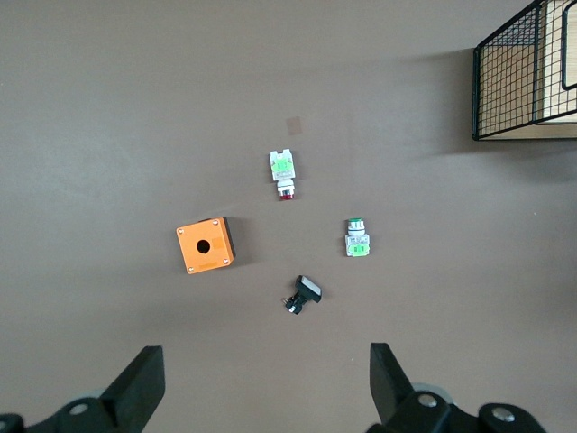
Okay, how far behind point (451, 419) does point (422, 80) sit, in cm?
49.6 cm
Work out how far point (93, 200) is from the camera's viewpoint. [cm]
60.7 cm
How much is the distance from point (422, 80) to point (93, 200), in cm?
60.7 cm
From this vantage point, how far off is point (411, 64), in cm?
59.3 cm
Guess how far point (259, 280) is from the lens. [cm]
62.2 cm
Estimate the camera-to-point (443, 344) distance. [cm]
63.6 cm
